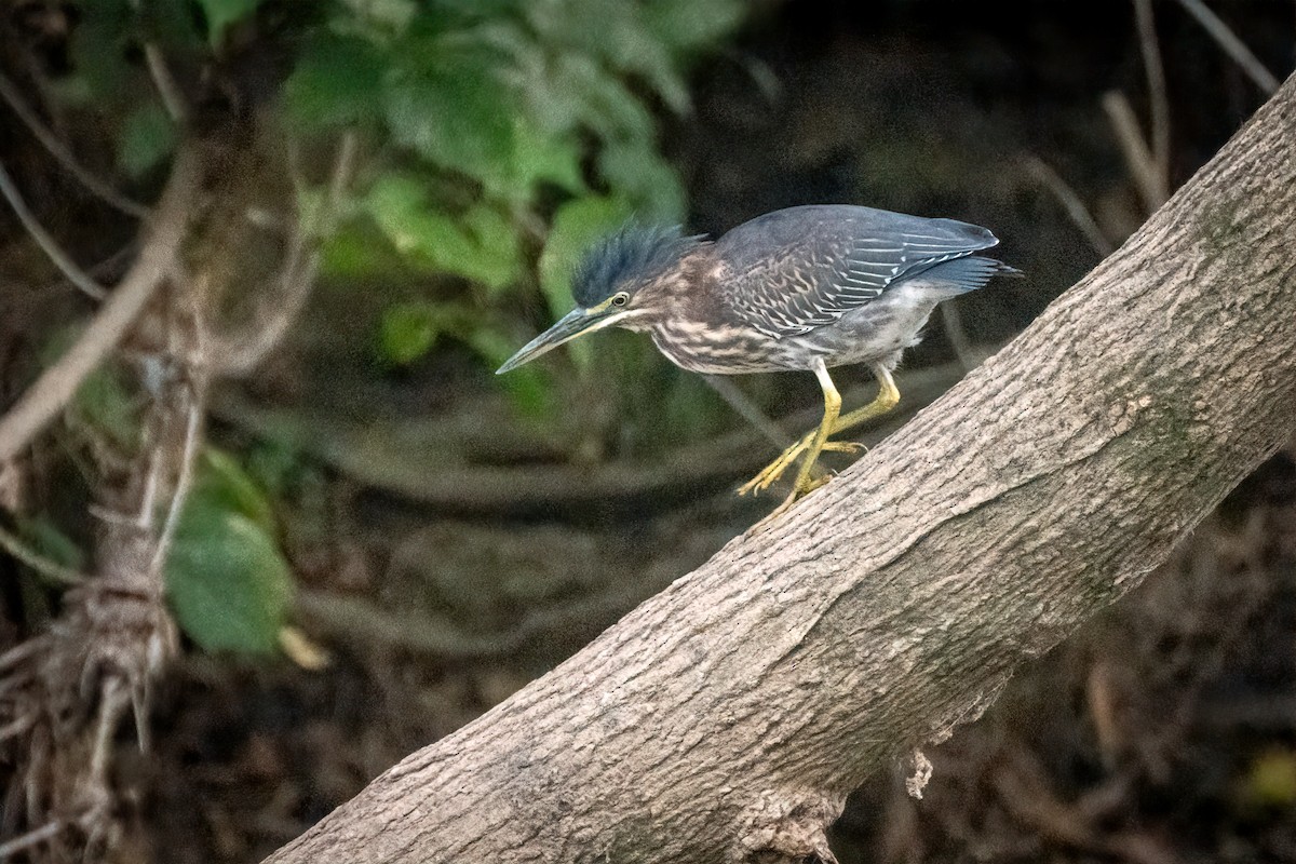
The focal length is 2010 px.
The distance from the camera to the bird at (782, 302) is 4.2 feet.
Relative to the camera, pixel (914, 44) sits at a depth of 4.9 feet.
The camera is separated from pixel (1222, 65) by 5.0 feet.
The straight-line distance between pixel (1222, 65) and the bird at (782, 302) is 1.5 feet.
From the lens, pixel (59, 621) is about 5.2 feet away.
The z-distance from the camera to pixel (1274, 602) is 5.5 feet.
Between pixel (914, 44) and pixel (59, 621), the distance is 2.6 feet.
